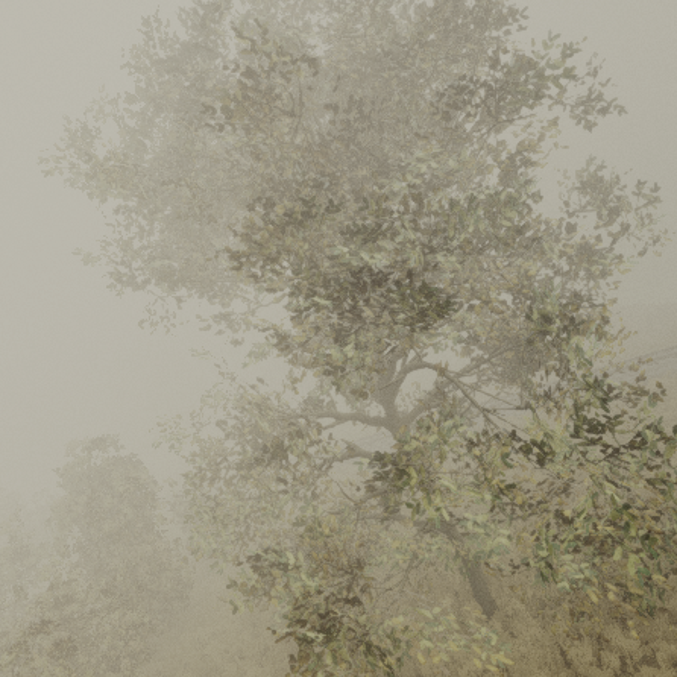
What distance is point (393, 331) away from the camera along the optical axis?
28.4ft

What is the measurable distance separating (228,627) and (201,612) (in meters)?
2.63

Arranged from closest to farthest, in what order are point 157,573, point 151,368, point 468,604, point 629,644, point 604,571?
point 604,571, point 629,644, point 468,604, point 157,573, point 151,368

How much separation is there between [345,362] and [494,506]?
335 cm

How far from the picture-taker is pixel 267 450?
10.2 metres

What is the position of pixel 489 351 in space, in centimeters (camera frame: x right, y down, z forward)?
(422, 25, 1437)

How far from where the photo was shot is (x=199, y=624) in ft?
59.4

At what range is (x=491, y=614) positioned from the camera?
13169 millimetres

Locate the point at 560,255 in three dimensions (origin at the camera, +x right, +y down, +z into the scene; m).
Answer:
(4.73, -1.87, 10.78)

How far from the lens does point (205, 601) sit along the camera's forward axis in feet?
62.5

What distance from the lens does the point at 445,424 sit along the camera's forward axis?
8.91 metres

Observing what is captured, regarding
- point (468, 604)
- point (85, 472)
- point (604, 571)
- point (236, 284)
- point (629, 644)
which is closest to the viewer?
point (604, 571)

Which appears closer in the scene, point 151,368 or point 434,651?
point 434,651

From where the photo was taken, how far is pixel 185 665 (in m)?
16.6

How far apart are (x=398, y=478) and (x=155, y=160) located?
397 inches

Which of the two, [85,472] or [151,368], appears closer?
[85,472]

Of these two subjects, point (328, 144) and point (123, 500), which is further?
point (123, 500)

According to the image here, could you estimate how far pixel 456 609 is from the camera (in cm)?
1386

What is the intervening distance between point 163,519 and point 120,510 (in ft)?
6.24

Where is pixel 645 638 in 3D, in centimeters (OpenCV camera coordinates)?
(611, 592, 1106)

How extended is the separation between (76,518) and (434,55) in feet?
65.4

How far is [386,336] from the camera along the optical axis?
938cm
